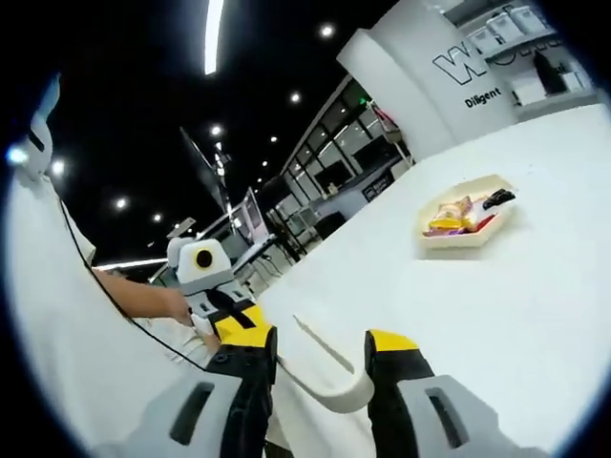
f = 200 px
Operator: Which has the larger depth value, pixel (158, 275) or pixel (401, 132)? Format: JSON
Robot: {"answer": "pixel (158, 275)"}
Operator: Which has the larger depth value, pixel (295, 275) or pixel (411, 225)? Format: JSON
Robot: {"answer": "pixel (295, 275)"}
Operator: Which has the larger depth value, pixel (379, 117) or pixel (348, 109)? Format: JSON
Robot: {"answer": "pixel (348, 109)"}
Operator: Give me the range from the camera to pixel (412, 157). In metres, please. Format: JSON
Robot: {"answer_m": 2.38}
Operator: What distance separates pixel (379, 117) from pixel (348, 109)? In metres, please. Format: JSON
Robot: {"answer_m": 1.42}
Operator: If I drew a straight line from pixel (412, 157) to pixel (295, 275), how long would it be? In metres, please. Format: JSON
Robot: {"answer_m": 2.54}
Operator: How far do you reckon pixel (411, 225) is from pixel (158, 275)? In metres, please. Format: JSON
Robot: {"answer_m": 5.82}
